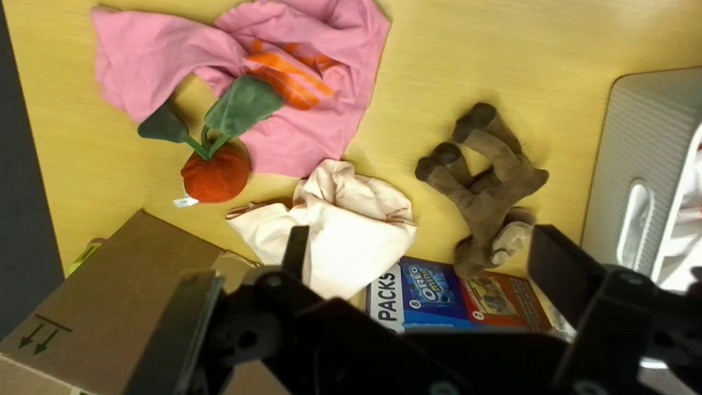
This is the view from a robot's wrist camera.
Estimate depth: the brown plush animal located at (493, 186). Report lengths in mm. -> 477 millimeters
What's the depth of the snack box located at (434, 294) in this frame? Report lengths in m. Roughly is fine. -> 0.53 meters
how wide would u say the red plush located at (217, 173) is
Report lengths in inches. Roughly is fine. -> 2 inches
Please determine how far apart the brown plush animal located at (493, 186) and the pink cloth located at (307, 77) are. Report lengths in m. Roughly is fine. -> 0.25 meters
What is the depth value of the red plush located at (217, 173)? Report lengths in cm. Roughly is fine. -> 48 centimeters
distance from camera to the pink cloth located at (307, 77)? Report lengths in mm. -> 459 millimeters
